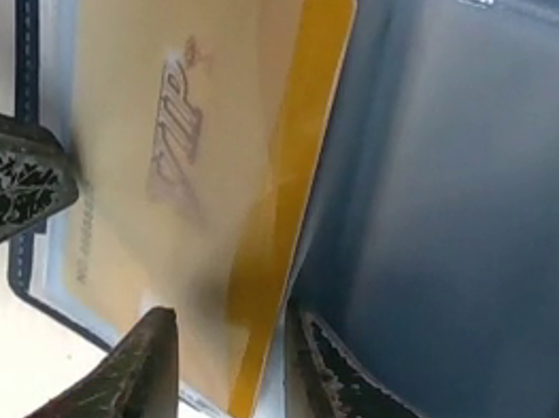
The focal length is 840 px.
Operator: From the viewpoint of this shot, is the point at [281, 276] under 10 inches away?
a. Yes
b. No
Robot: a. Yes
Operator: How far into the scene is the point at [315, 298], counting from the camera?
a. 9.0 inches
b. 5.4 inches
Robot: b. 5.4 inches
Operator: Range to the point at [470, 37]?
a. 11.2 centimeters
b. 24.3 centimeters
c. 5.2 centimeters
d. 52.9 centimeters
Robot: a. 11.2 centimeters
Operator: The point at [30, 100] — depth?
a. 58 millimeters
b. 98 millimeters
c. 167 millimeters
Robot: c. 167 millimeters
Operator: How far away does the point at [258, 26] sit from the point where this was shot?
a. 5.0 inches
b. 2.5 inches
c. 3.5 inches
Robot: a. 5.0 inches
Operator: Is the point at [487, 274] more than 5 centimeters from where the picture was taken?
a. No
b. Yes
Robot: b. Yes
